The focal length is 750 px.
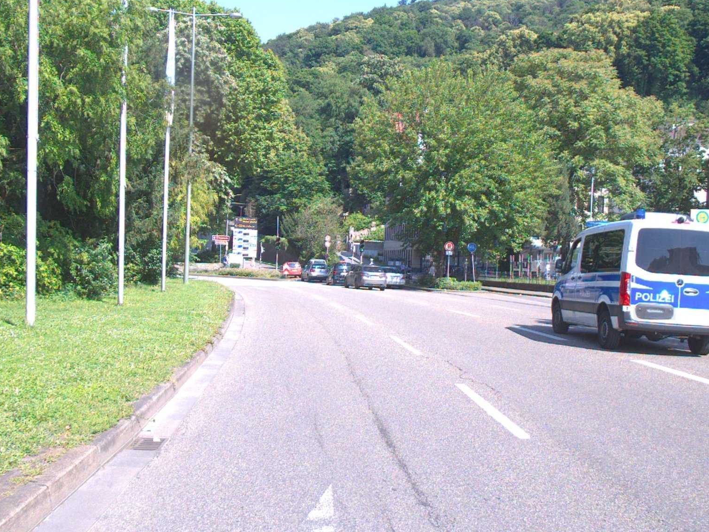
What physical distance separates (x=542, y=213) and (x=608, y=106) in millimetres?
14207

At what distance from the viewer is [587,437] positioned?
22.4 ft

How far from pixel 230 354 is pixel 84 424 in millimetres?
6184

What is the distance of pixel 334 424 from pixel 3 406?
2935 millimetres

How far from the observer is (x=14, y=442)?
534 centimetres

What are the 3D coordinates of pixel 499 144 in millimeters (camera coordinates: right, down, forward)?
(9060, -7192, 47130)

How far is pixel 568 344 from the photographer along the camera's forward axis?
47.8ft

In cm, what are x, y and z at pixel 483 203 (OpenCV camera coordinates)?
(875, -406, 5151)

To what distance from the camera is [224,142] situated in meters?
79.2

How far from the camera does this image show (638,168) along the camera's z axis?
73.1 m

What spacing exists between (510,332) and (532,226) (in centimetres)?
3834

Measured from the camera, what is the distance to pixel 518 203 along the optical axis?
161 ft

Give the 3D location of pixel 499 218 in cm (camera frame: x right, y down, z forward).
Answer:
(954, -300, 4990)

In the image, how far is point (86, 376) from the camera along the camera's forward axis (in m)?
8.08

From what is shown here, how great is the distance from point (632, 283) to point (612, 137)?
5814 centimetres

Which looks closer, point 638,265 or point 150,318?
point 638,265

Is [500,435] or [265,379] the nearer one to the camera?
[500,435]

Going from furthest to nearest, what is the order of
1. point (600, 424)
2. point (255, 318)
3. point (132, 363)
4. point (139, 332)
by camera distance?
point (255, 318) > point (139, 332) > point (132, 363) > point (600, 424)

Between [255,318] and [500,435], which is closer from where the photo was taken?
[500,435]

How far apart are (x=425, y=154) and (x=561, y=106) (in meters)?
18.1

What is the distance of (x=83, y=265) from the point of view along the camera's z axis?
20.3m

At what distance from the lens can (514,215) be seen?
48991mm

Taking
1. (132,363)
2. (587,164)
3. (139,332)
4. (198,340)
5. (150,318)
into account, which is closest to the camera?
(132,363)
